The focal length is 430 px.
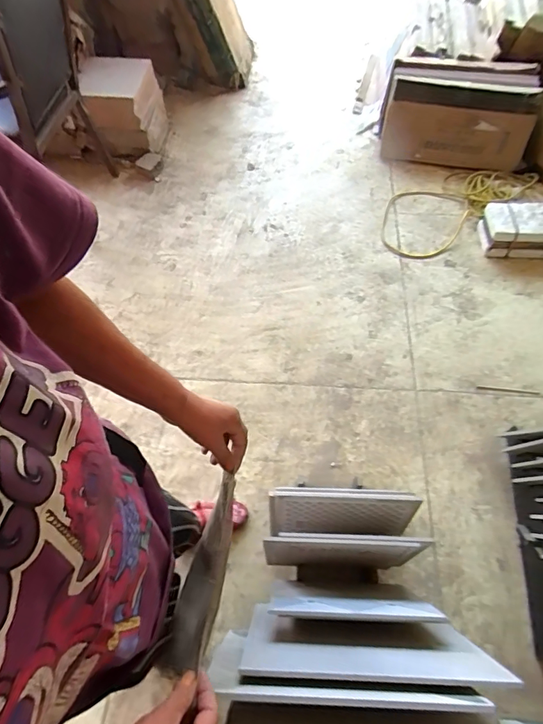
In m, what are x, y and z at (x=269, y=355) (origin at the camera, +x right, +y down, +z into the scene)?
(-0.006, -0.025, 1.598)

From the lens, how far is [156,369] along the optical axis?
19.05 inches

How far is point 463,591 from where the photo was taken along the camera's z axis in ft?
3.87

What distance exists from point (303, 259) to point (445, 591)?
1.31 m

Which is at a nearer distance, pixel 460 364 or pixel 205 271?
pixel 460 364

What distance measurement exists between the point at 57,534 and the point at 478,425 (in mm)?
1422

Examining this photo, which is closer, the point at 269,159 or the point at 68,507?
the point at 68,507

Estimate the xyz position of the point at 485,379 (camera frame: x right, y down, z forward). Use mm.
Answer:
(740, 61, 1482)

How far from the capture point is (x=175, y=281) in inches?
72.18

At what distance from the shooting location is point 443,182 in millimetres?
1954

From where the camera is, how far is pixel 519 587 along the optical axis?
1174mm

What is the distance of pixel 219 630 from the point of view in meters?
1.14

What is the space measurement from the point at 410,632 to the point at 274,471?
630 millimetres

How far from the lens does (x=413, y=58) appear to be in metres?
1.97

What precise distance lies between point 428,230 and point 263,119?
1.38 metres

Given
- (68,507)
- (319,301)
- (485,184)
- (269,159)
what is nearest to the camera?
(68,507)

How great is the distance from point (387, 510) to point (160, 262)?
56.93 inches

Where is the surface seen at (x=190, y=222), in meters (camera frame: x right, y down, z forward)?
(-0.387, -0.668, 2.050)

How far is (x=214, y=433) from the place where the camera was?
52.8 cm

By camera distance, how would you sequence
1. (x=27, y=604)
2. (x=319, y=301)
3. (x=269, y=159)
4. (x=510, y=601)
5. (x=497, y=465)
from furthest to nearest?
1. (x=269, y=159)
2. (x=319, y=301)
3. (x=497, y=465)
4. (x=510, y=601)
5. (x=27, y=604)

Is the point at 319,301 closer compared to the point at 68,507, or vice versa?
the point at 68,507

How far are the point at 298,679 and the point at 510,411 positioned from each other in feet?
3.76

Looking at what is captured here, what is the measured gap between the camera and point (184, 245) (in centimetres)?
196.4
